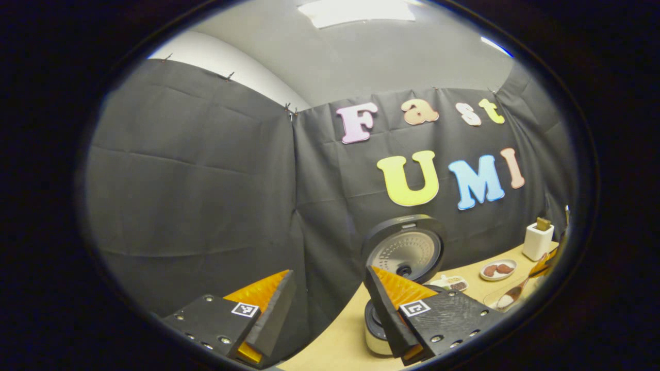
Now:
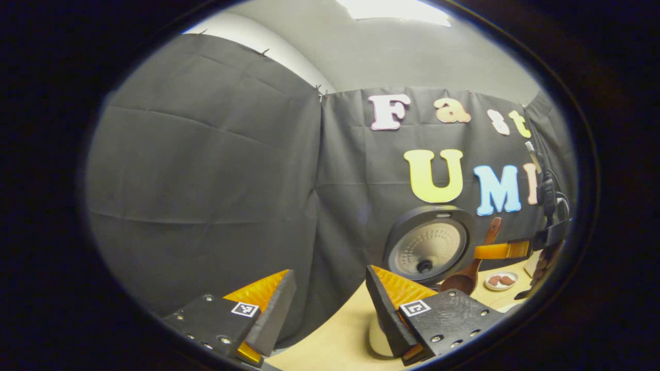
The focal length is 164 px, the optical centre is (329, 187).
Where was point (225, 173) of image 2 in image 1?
[209, 205]
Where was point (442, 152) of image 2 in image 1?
[414, 155]
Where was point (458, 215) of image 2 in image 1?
[424, 223]
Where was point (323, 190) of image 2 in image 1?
[304, 209]
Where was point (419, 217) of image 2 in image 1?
[385, 231]
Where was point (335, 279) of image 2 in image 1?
[331, 289]
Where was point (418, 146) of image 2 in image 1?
[390, 153]
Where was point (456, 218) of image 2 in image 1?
[423, 226]
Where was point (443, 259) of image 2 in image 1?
[421, 263]
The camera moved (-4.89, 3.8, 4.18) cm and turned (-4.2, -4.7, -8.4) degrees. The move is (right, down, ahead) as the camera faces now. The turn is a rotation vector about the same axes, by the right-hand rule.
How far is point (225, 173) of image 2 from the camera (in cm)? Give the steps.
Match in image 1: (209, 205)
Lens distortion: too large to triangulate
Depth ≈ 55.2 cm
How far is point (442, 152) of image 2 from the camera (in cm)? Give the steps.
Match in image 1: (414, 155)
Lens distortion: too large to triangulate
Depth ≈ 76.5 cm
